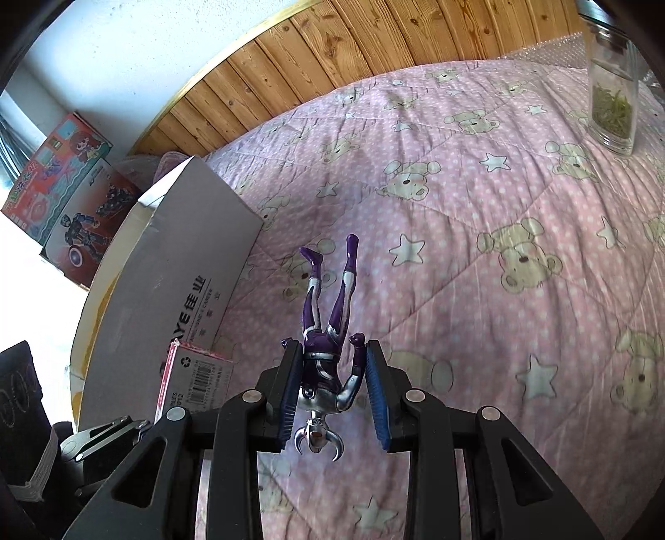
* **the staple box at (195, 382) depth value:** 12 cm
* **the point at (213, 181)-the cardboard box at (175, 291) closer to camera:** the cardboard box at (175, 291)
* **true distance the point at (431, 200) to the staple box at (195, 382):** 21 cm
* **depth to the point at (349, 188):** 25 cm
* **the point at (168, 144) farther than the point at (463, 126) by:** 41 cm
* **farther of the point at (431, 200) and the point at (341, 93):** the point at (341, 93)
